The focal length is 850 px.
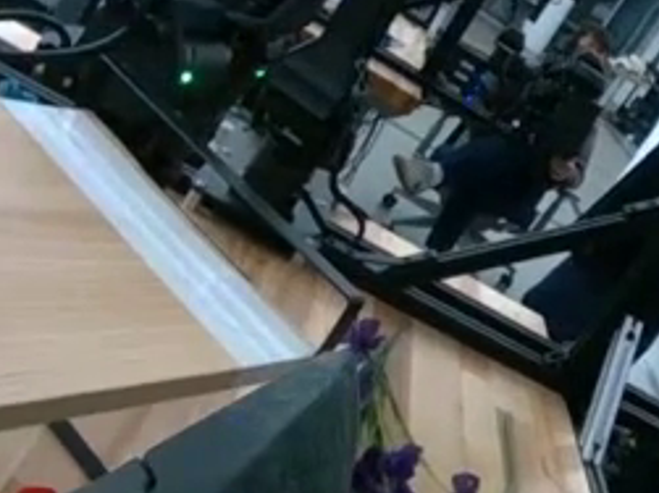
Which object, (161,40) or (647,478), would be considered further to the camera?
(647,478)

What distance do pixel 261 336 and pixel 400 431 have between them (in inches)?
12.18

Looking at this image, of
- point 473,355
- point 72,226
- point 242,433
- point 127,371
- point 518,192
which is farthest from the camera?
point 518,192

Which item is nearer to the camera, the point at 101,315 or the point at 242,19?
the point at 101,315

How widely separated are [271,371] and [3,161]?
148 millimetres

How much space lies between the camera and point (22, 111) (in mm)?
452

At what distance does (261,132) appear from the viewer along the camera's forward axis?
0.81m

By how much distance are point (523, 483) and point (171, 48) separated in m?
0.42

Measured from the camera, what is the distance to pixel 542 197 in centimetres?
222.6

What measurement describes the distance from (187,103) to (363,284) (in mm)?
319

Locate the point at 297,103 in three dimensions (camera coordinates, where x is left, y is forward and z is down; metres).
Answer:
(0.023, 0.756, -0.123)

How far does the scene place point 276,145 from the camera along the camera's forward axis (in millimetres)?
796

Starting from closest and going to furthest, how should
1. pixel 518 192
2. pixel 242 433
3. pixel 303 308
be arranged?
pixel 242 433 < pixel 303 308 < pixel 518 192

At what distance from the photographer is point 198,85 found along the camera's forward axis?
0.56 meters

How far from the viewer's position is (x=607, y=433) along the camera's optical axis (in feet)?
2.57

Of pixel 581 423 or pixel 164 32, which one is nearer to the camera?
pixel 164 32

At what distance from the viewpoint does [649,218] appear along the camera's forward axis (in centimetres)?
78.8

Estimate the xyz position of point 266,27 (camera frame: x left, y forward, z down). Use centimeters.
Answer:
(3.6, 55.0, -13.6)

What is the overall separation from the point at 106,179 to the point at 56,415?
163 mm

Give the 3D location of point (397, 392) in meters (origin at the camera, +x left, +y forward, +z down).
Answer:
(-0.058, 0.708, 0.120)

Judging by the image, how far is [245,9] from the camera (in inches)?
21.77

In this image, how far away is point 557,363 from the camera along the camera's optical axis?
33.82 inches

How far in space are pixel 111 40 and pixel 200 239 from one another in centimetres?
17.4
